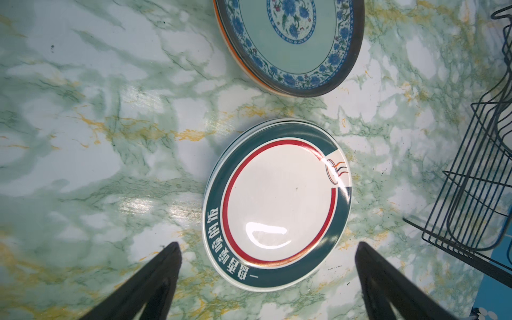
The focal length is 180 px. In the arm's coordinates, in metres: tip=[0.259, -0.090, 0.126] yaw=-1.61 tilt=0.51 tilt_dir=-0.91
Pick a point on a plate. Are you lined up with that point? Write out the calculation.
Plate: at (278, 195)
Spot straight below the gripper: (227, 189)
Error right in the picture ≈ 0.064 m
Error up in the picture ≈ -0.020 m
Picture right, in the arm's axes = (cos(yaw), sin(yaw)) = (cos(-1.61), sin(-1.61)) = (-0.039, -0.999)
Picture up, in the arm's axes = (-sin(yaw), cos(yaw)) = (0.999, -0.039)
Move = error right * picture right + error up * picture up = 0.064 * (-0.039, -0.999) + (-0.020) * (0.999, -0.039) = (-0.022, -0.063) m
Target = tip + move = (0.259, -0.090) + (-0.022, -0.063) = (0.237, -0.153) m
Length of the move = sqrt((-0.022)^2 + (-0.063)^2) = 0.067 m
Lined up (within 0.02 m)? 0.067 >= 0.02, so no
